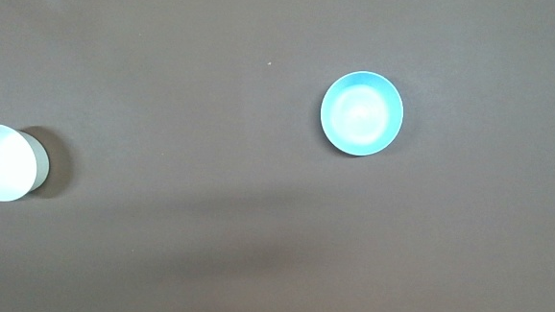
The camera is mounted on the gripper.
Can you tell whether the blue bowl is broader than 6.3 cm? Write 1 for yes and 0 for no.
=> 1
